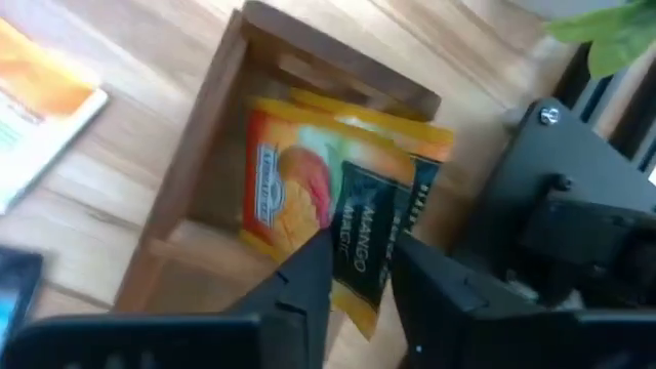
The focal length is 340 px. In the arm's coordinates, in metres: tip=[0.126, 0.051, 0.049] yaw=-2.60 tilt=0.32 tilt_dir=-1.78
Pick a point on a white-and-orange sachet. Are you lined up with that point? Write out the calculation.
White-and-orange sachet: at (42, 113)
Where the gripper would land: (365, 241)
Offset right in the image: about -0.119 m
Offset up in the image: about 0.044 m
Image right, in the arm's axes = (cos(yaw), sin(yaw)) = (cos(-2.60), sin(-2.60)) = (-0.857, -0.516)
Image up, in the arm's axes = (-sin(yaw), cos(yaw)) = (0.516, -0.857)
Move = offset right * image right + offset up * image up = -0.119 * (-0.857, -0.516) + 0.044 * (0.516, -0.857) = (0.125, 0.024) m
Goal = tip + move = (0.126, 0.051) + (0.125, 0.024) = (0.251, 0.075) m
Length of the move = sqrt(0.125^2 + 0.024^2) = 0.127 m
Lined up (within 0.02 m)? 0.127 >= 0.02, so no
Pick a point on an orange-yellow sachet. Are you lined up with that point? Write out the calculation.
Orange-yellow sachet: at (297, 185)
Where the gripper would land: (365, 241)
Offset right in the image: about -0.021 m
Offset up in the image: about 0.018 m
Image right, in the arm's axes = (cos(yaw), sin(yaw)) = (cos(-2.60), sin(-2.60)) = (-0.857, -0.516)
Image up, in the arm's axes = (-sin(yaw), cos(yaw)) = (0.516, -0.857)
Move = offset right * image right + offset up * image up = -0.021 * (-0.857, -0.516) + 0.018 * (0.516, -0.857) = (0.027, -0.005) m
Goal = tip + move = (0.126, 0.051) + (0.027, -0.005) = (0.153, 0.046) m
Length of the move = sqrt(0.027^2 + (-0.005)^2) = 0.027 m
Lined up (within 0.02 m)? 0.027 >= 0.02, so no
